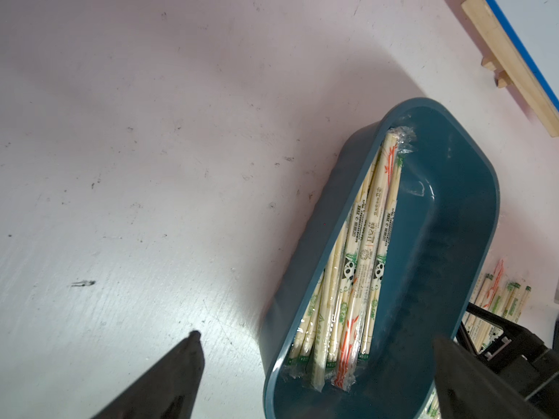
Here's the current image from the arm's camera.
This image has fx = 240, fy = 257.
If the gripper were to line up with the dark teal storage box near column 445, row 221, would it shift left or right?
right

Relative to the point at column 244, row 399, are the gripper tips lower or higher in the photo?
higher

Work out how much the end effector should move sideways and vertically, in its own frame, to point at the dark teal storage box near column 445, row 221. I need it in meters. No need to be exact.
right: 0.14, down: 0.04

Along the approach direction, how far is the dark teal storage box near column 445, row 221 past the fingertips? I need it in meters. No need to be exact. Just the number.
0.17

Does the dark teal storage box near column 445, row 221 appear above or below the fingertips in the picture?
above

